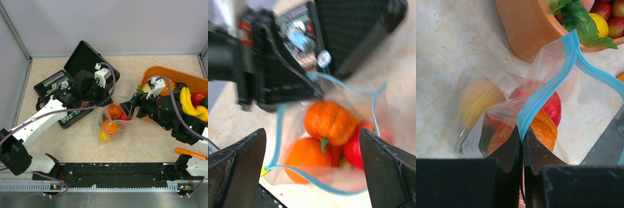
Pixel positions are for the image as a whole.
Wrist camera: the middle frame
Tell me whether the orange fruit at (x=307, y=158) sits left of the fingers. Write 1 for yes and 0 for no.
1
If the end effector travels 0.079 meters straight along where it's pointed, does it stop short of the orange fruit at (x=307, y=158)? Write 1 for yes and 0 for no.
0
